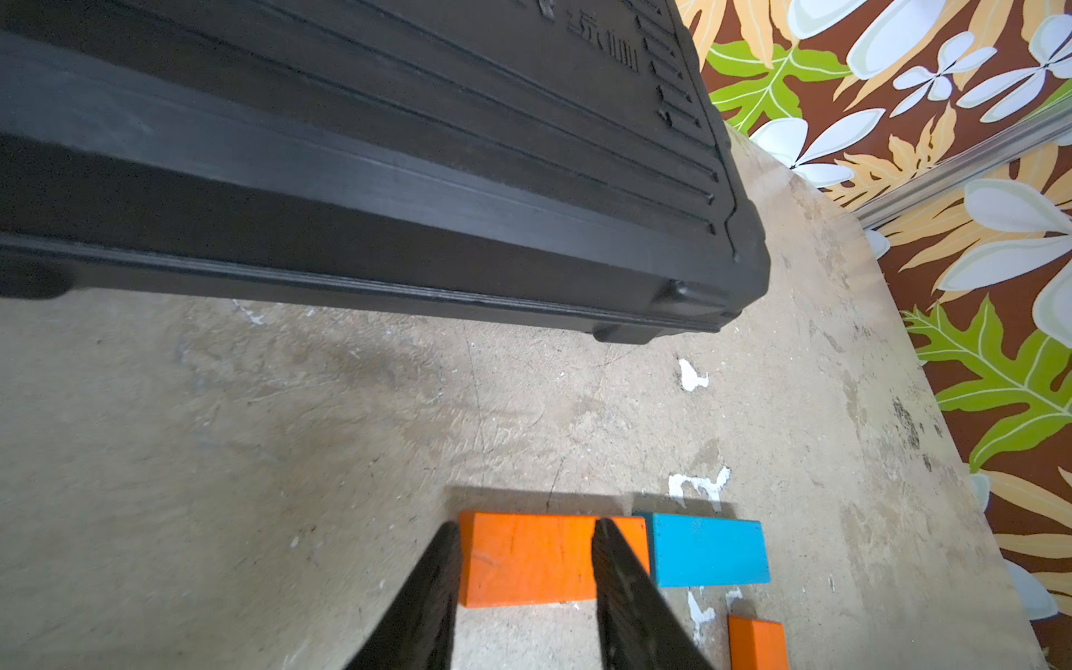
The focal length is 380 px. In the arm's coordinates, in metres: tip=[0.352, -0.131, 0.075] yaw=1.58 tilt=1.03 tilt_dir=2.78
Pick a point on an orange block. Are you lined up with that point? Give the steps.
Orange block: pixel (534, 557)
Going straight down, the gripper lands at: (446, 537)
Error right in the image: about 0.031 m
Error up in the image: about -0.006 m
Image right, in the arm's axes = (cos(yaw), sin(yaw)) = (cos(1.58), sin(1.58)) = (-0.009, 1.000)
Image up, in the arm's axes = (-sin(yaw), cos(yaw)) = (-1.000, -0.009)
Move = error right * image right + error up * image up = 0.031 * (-0.009, 1.000) + (-0.006) * (-1.000, -0.009) = (0.006, 0.031) m
Goal = tip + move = (0.352, -0.131) + (0.006, 0.031) = (0.358, -0.100) m
Distance to move = sqrt(0.006^2 + 0.031^2) = 0.032 m
Lined up (within 0.02 m)? 0.032 >= 0.02, so no
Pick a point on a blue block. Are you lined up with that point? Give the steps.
Blue block: pixel (708, 551)
Going straight down, the gripper lands at: (446, 537)
Error right in the image: about 0.135 m
Error up in the image: about -0.008 m
Image right, in the arm's axes = (cos(yaw), sin(yaw)) = (cos(1.58), sin(1.58)) = (-0.009, 1.000)
Image up, in the arm's axes = (-sin(yaw), cos(yaw)) = (-1.000, -0.009)
Move = error right * image right + error up * image up = 0.135 * (-0.009, 1.000) + (-0.008) * (-1.000, -0.009) = (0.007, 0.135) m
Goal = tip + move = (0.352, -0.131) + (0.007, 0.135) = (0.359, 0.004) m
Distance to move = sqrt(0.007^2 + 0.135^2) = 0.135 m
Lined up (within 0.02 m)? 0.135 >= 0.02, so no
